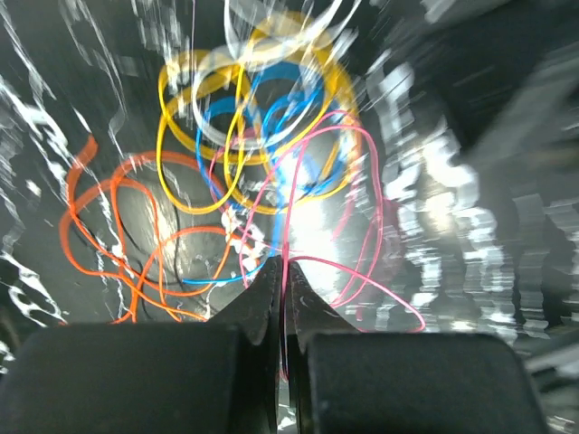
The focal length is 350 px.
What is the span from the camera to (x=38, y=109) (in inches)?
9.30

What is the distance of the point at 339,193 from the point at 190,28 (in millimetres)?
157

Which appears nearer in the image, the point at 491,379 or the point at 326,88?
the point at 491,379

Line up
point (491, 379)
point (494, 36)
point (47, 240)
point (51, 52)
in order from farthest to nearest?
point (47, 240), point (51, 52), point (494, 36), point (491, 379)

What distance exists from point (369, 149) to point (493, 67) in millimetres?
145

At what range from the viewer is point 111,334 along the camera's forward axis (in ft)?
0.108

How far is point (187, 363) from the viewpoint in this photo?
3.8cm

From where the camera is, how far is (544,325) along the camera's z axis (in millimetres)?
326

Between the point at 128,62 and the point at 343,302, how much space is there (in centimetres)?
22.8

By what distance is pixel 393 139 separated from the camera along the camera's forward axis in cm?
27.0

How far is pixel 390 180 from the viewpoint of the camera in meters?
0.276

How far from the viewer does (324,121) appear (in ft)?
0.854

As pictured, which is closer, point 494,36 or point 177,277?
point 494,36

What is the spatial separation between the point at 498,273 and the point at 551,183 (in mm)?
87

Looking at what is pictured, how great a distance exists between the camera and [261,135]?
10.12 inches

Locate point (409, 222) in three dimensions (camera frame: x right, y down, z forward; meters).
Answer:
(0.096, 0.002, 0.287)

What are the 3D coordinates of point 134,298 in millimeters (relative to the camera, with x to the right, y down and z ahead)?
(-122, 61, 273)

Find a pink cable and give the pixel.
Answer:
(380, 203)
